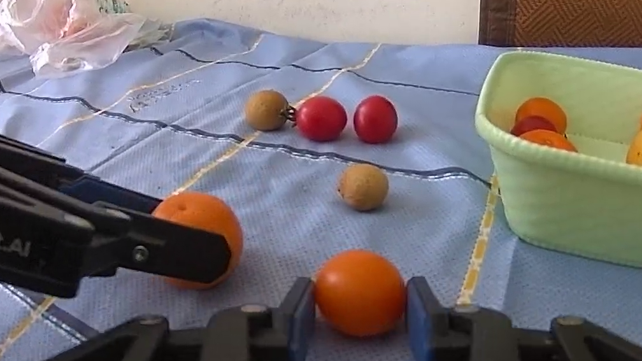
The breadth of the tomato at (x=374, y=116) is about 3 centimetres.
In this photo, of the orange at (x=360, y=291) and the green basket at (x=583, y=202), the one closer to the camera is the orange.
